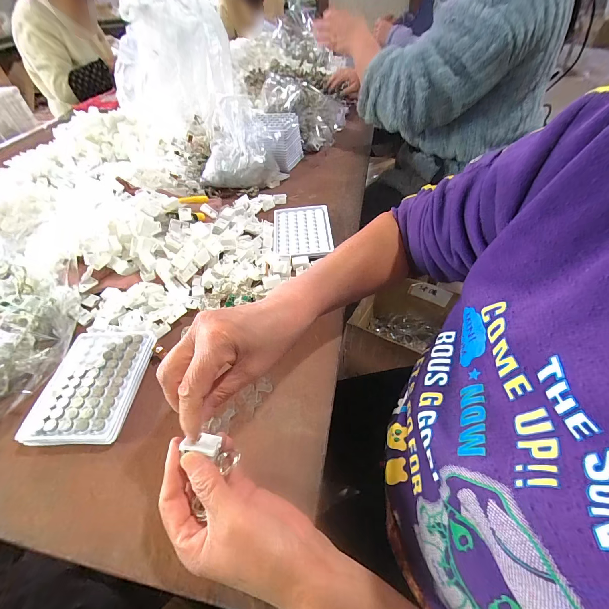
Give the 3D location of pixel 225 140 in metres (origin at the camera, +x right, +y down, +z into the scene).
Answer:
(-0.161, -0.335, 0.630)

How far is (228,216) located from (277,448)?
15.37 inches

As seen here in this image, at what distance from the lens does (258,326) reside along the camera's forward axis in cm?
23.6

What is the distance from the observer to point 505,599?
0.578 feet

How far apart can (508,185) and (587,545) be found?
0.21 meters

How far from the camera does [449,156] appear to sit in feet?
2.70

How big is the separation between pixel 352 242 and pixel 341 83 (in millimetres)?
946

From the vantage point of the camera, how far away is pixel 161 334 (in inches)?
15.71

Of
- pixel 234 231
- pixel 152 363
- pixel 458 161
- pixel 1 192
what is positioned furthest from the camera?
pixel 458 161

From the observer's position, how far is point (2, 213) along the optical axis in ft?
1.90

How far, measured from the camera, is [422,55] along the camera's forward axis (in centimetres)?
64.0

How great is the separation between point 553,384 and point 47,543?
0.40m

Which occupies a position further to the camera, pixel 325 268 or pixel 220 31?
pixel 220 31

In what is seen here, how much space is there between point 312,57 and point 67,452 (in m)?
1.51

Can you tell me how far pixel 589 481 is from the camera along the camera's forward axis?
14.4cm

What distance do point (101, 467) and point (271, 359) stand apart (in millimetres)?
214

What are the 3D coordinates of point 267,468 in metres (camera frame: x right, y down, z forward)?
(-0.034, 0.149, 0.281)

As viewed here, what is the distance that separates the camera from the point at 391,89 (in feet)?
2.19

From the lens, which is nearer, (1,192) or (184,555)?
(184,555)

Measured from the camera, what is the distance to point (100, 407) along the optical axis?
1.042 feet

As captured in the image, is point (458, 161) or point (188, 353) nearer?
point (188, 353)

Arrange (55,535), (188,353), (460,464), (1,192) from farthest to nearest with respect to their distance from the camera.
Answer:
(1,192) > (55,535) > (188,353) > (460,464)

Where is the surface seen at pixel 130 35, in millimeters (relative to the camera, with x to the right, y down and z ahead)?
(-373, -574, 660)
